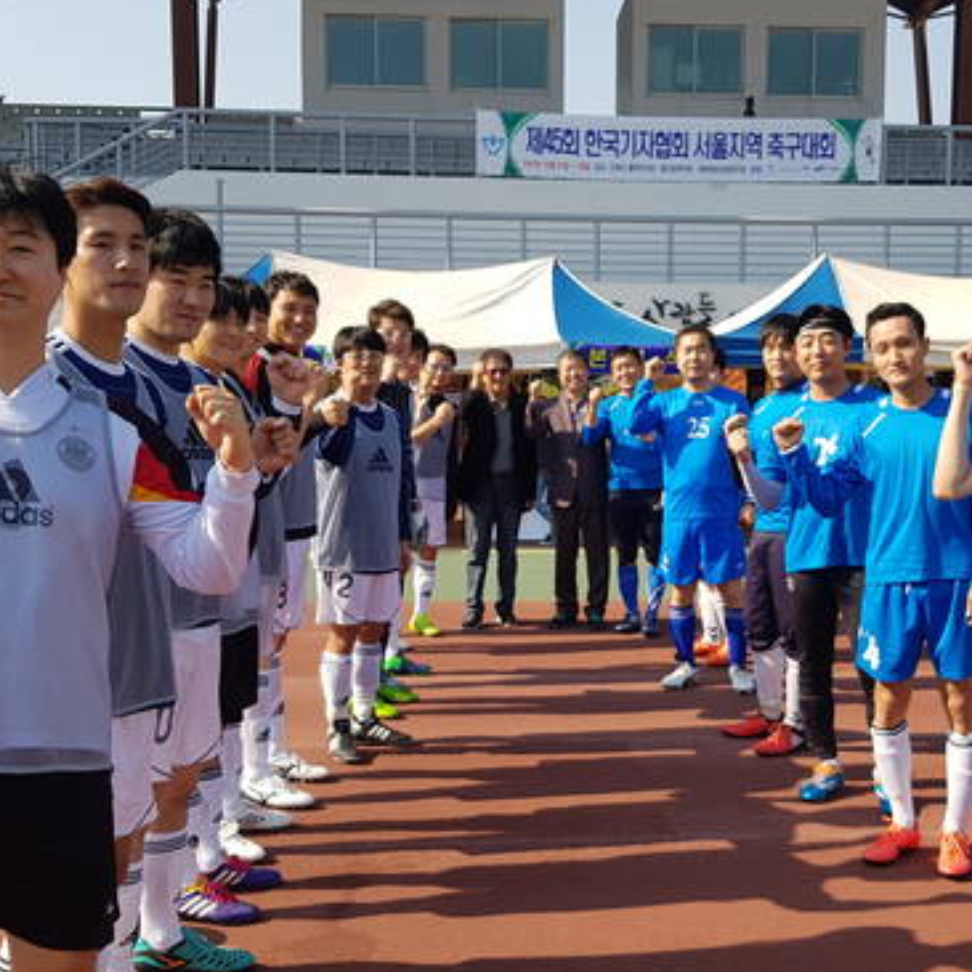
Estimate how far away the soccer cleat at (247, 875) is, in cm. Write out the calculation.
Edges: (208, 869), (281, 886)
Actual span ≈ 22.8 cm
Span in pixels = sqrt((281 - 208)^2 + (886 - 869)^2) = 75 px
Focal length ≈ 1300 px
Depth = focal length * actual span / span in pixels = 1300 * 22.8 / 75 = 395.2 cm
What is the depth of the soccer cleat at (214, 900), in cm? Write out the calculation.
Edges: (177, 901), (262, 917)
Actual span ≈ 24.0 cm
Span in pixels = sqrt((262 - 177)^2 + (917 - 901)^2) = 86 px
Depth = focal length * actual span / span in pixels = 1300 * 24.0 / 86 = 362.8 cm
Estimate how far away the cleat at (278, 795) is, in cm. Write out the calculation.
Edges: (242, 778), (310, 809)
Actual span ≈ 27.2 cm
Span in pixels = sqrt((310 - 242)^2 + (809 - 778)^2) = 75 px
Depth = focal length * actual span / span in pixels = 1300 * 27.2 / 75 = 471.5 cm
